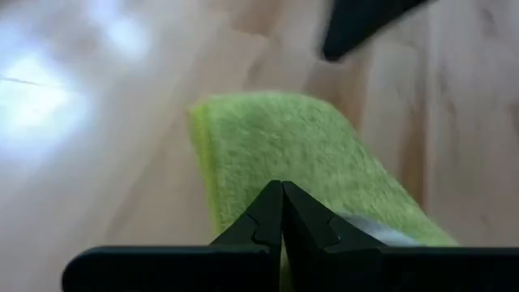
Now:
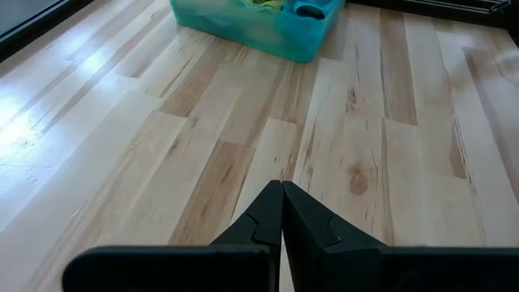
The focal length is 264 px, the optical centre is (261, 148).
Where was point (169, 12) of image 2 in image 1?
out of view
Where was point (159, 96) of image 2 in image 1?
[224, 10]
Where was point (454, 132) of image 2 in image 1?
out of view
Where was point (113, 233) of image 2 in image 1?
[187, 176]
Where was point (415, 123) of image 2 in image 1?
out of view
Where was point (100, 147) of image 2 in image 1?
[157, 68]
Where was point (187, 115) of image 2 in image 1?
[267, 34]
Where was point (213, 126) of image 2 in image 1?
[304, 48]
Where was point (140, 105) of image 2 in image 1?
[204, 22]
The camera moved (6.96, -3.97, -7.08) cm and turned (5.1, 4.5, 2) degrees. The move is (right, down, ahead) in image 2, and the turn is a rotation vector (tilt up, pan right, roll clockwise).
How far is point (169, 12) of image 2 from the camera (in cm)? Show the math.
In image 1: out of view, so can't triangulate
Depth by eye ≈ 45.0 cm
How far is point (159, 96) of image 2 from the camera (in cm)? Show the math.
In image 1: (224, 10)
Lens distortion: small
Corrected for the turn = (224, 10) rotated by (-5.1, -4.5, -2) degrees = (200, 39)
Parallax in y = 39 − 96 = -57 px
Pixels from centre = 39 − 148 = -109 px
Depth = (focal length × move down − pixels from centre × move ahead) / parallax = (264 × (-3.97) − (-109) × (-7.08)) / (-57) = (-1048.08 − 771.72) / (-57) = -1819.8 / (-57) = 31.9 cm
